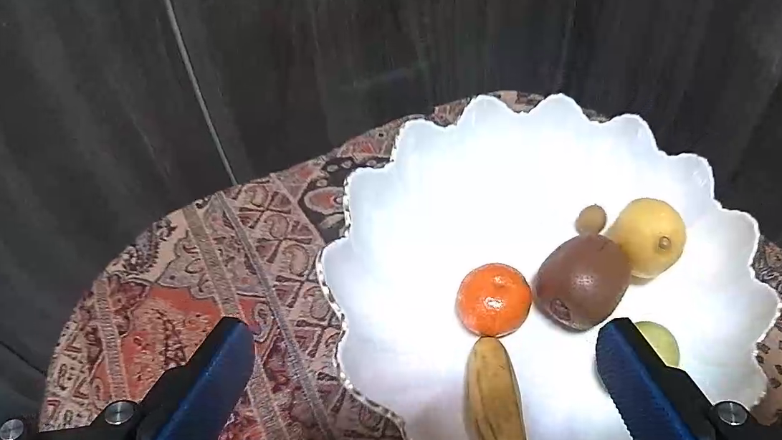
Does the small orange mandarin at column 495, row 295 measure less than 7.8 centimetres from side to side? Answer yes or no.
yes
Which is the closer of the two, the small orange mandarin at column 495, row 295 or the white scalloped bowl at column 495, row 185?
the small orange mandarin
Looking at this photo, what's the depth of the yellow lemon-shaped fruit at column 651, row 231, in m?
0.256 metres
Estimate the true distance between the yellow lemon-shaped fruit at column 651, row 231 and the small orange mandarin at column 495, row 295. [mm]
110 millimetres
